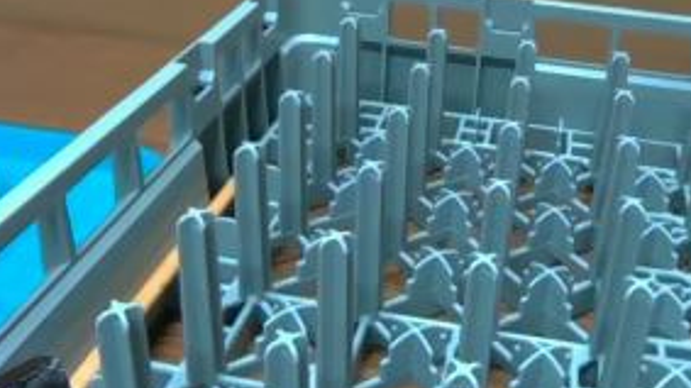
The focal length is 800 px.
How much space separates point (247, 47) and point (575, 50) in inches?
9.71

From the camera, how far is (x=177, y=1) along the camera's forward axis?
2.129 feet

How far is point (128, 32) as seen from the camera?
0.68 m

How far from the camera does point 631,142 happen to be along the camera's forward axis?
366mm

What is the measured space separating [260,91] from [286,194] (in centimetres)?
9.7

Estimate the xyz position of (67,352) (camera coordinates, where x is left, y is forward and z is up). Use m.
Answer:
(0.103, 0.322, -0.059)

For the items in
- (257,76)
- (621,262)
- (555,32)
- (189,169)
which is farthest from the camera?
(555,32)

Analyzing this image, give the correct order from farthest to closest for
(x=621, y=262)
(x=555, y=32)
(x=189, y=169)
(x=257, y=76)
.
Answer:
1. (x=555, y=32)
2. (x=257, y=76)
3. (x=189, y=169)
4. (x=621, y=262)

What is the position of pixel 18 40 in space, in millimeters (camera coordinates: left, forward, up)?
(269, 687, 130)

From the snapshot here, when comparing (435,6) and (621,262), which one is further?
(435,6)

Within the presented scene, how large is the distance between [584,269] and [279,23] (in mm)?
240

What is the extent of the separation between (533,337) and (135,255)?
17.6 cm

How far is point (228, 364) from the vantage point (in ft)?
1.12

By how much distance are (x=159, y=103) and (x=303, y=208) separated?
95mm

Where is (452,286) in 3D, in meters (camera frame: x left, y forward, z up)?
(-0.050, 0.365, -0.042)

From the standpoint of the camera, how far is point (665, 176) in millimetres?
447

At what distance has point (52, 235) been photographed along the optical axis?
0.31 m

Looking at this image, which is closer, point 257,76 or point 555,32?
point 257,76

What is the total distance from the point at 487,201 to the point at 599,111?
0.518 feet

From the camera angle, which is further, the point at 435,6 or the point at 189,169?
the point at 435,6

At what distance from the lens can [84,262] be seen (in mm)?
329

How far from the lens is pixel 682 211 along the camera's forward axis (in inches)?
17.09

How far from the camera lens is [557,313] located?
0.35m
